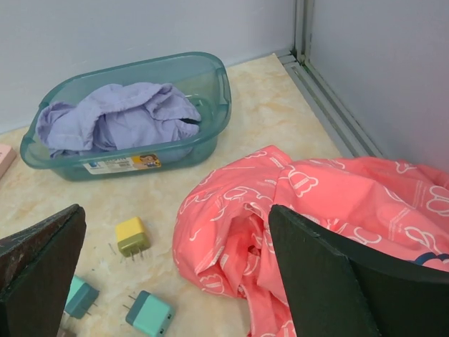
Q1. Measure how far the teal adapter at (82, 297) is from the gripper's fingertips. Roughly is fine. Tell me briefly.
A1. Measured at the fingertips, my distance to the teal adapter at (82, 297) is 0.31m.

